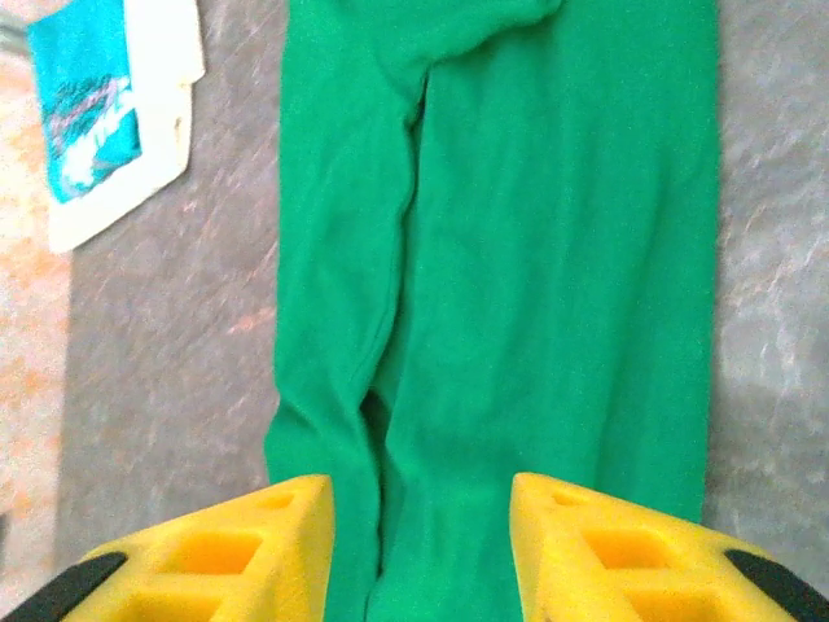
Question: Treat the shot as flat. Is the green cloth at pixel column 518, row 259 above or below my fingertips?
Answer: above

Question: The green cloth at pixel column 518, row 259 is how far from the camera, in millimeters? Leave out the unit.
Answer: 199

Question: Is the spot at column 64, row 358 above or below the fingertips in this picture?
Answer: above

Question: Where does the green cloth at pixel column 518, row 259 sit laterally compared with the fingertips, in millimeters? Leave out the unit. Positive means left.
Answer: -38

